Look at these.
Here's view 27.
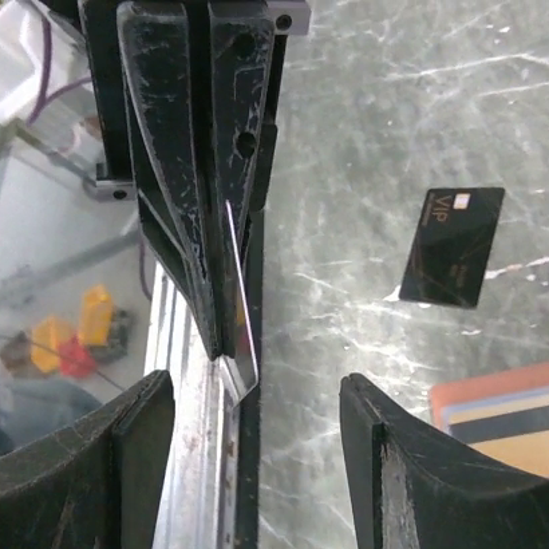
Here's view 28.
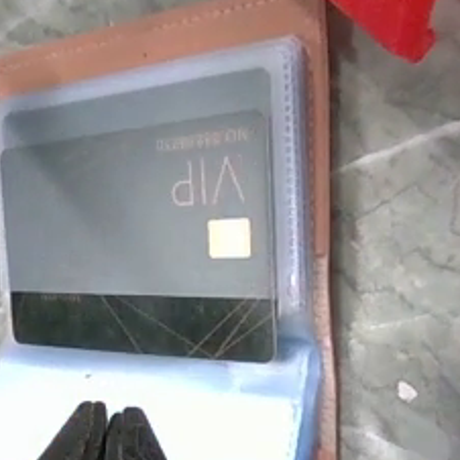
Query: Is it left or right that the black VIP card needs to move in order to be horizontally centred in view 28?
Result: right
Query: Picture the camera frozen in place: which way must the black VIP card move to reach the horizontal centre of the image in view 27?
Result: left
